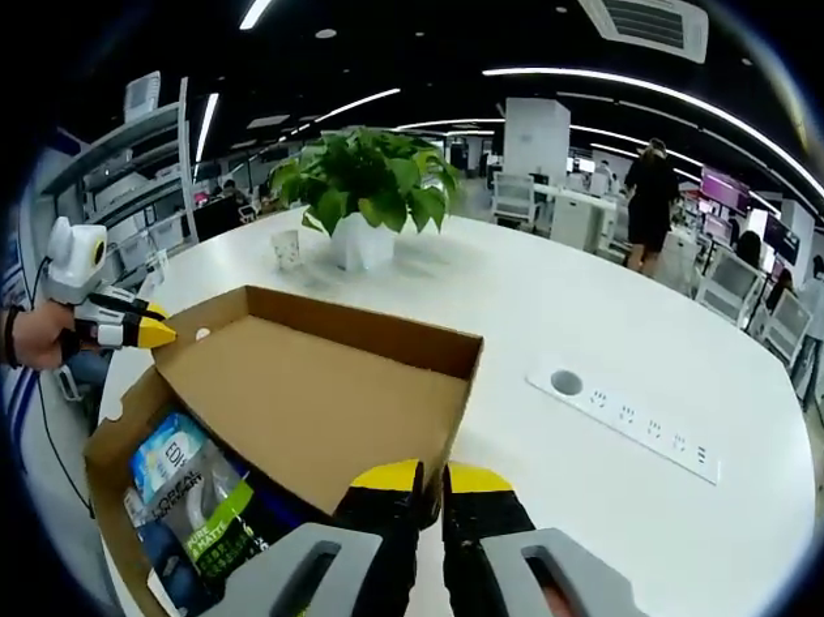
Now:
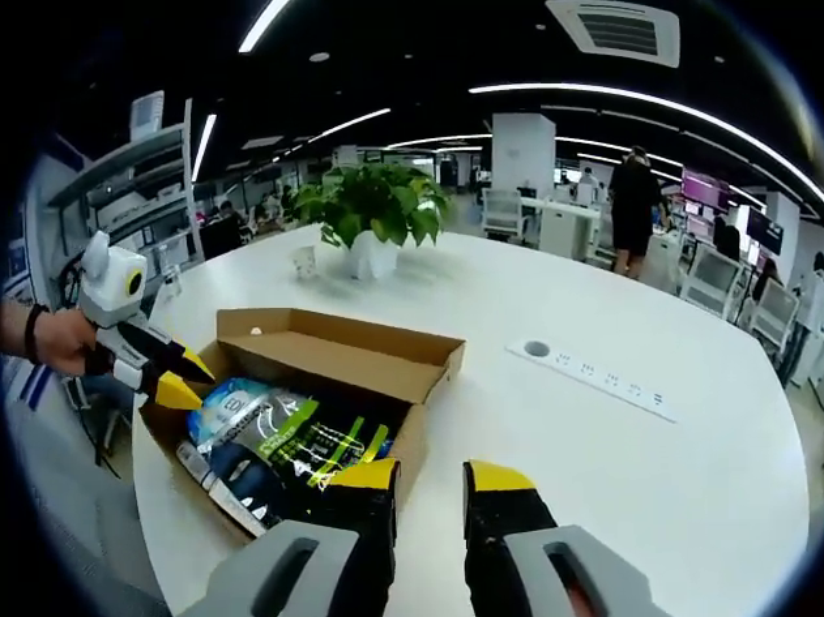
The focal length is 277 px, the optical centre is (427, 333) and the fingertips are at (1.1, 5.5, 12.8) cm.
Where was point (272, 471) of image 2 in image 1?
[201, 581]
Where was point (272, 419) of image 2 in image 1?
[202, 499]
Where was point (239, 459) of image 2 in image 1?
[169, 551]
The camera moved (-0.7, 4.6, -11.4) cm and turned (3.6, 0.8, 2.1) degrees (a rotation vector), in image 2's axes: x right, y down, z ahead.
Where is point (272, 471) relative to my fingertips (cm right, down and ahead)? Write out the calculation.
In image 1: (201, 581)
Lens distortion: too large to triangulate
Estimated depth ≈ 16.6 cm
Right of the camera ≈ -11.8 cm
Down from the camera ≈ 10.5 cm
Offset = (right, down, depth) − fingertips = (-11.8, 10.5, 16.6) − (1.1, 5.5, 12.8) = (-12.9, 5.0, 3.8) cm
Between the fingers? no
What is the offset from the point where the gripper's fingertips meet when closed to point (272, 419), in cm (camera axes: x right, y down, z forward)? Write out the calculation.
In image 1: (202, 499)
Lens distortion: too large to triangulate
Estimated depth ≈ 21.7 cm
Right of the camera ≈ -14.3 cm
Down from the camera ≈ 8.0 cm
Offset = (right, down, depth) − fingertips = (-14.3, 8.0, 21.7) − (1.1, 5.5, 12.8) = (-15.4, 2.5, 8.9) cm
Between the fingers? no
